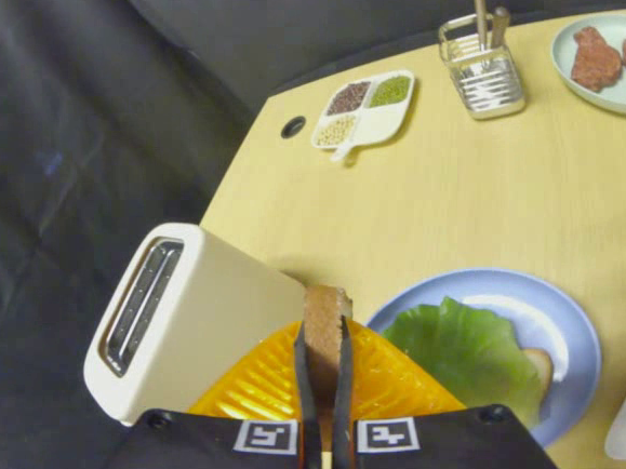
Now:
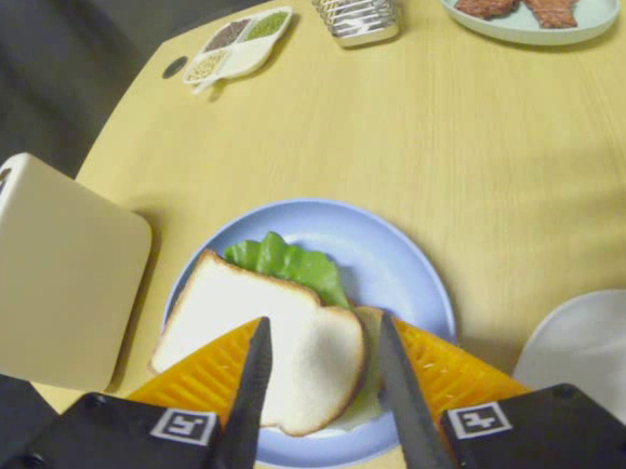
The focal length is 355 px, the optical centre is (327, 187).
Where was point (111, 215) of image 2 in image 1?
[279, 283]
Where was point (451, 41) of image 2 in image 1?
[571, 112]
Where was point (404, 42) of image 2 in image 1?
[531, 114]
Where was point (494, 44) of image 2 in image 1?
[609, 115]
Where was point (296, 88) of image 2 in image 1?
[437, 157]
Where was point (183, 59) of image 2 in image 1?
[300, 119]
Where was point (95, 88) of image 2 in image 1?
[201, 140]
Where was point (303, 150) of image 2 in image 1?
[456, 220]
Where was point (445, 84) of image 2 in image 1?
[575, 156]
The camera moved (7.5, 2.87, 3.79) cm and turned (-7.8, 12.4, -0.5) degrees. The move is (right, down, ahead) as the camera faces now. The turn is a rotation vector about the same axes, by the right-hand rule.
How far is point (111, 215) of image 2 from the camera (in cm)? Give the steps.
Match in image 1: (279, 283)
Lens distortion: too large to triangulate
Depth by eye: about 27.8 cm
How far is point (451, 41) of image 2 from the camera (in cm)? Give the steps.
Match in image 1: (571, 112)
Lens distortion: too large to triangulate
Depth by eye: about 31.7 cm
